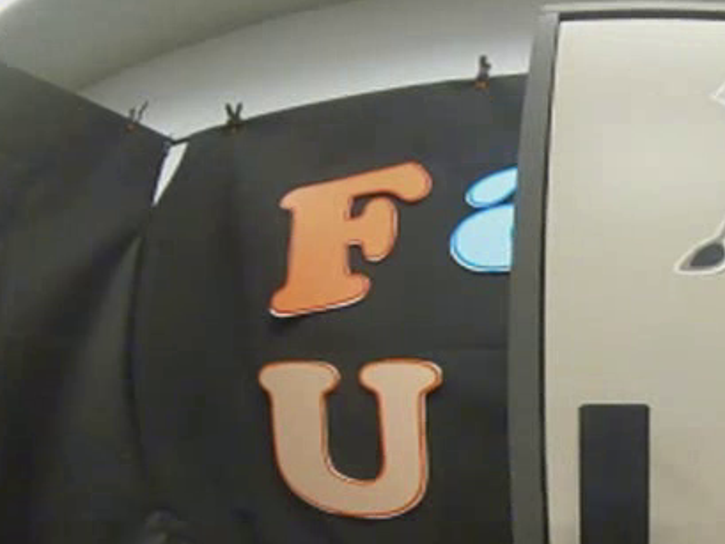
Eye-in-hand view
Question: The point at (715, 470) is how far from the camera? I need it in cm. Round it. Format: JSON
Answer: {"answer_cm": 23}

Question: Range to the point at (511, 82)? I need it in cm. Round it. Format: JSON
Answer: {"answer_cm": 114}

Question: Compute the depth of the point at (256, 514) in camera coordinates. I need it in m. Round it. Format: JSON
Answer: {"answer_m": 1.09}

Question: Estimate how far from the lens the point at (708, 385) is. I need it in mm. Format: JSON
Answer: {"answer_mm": 242}

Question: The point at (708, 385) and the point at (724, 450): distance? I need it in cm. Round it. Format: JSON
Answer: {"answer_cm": 4}

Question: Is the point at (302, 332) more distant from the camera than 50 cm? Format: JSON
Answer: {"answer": true}

